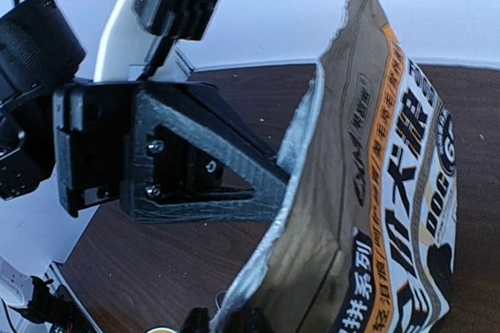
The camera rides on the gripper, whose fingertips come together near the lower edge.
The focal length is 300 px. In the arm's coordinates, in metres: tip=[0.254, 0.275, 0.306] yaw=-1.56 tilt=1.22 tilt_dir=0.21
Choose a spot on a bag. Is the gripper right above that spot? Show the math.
Bag: pixel (347, 276)
Where the gripper would land: (226, 320)
Gap right in the image: about 0.039 m
Gap up in the image: about 0.019 m
Image right, in the arm's axes = (cos(yaw), sin(yaw)) = (cos(-1.56), sin(-1.56)) = (0.011, -1.000)
Image up, in the arm's axes = (-sin(yaw), cos(yaw)) = (1.000, 0.011)
Move = gap right * image right + gap up * image up = 0.039 * (0.011, -1.000) + 0.019 * (1.000, 0.011) = (0.019, -0.039) m
Goal = tip + move = (0.254, 0.275) + (0.019, -0.039) = (0.273, 0.236) m
Distance to move = sqrt(0.019^2 + (-0.039)^2) = 0.043 m
Lined up (within 0.02 m)? 0.043 >= 0.02, so no
